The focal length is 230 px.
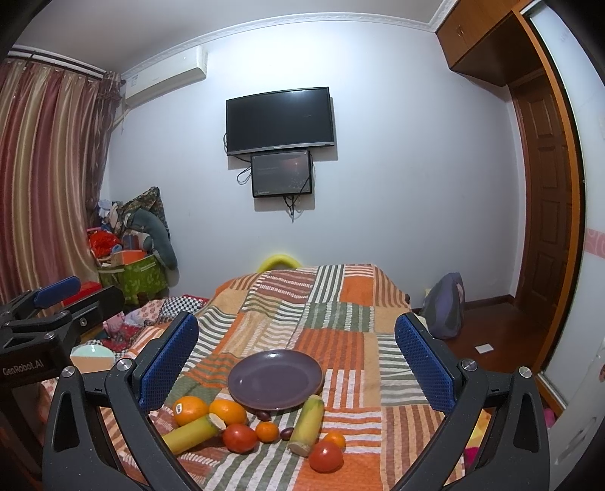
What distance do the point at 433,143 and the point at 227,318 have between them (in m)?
1.673

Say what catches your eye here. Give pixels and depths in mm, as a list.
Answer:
- empty purple plate (275,379): 425 mm
- dark backpack (444,306): 1283 mm
- striped patchwork cloth (333,314): 682 mm

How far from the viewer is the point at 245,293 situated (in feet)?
2.560

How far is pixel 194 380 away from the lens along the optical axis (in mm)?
409

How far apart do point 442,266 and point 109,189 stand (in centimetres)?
301.3

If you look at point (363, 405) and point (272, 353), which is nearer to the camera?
point (363, 405)

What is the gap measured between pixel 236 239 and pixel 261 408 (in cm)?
141.2

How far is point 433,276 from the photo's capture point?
5.055 ft

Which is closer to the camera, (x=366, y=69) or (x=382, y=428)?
(x=382, y=428)

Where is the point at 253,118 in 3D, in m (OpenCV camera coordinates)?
(-0.284, -0.890, 1.373)

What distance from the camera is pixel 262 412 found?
0.327 meters

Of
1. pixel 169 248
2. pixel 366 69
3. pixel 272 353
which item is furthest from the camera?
pixel 169 248

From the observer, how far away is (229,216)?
161.6 cm

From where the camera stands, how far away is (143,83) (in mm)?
1294

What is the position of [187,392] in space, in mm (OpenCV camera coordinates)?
(-217, 283, 368)

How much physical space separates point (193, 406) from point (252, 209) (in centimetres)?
141.0

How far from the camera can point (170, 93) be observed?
1442 mm

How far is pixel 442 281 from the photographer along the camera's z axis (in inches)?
54.57
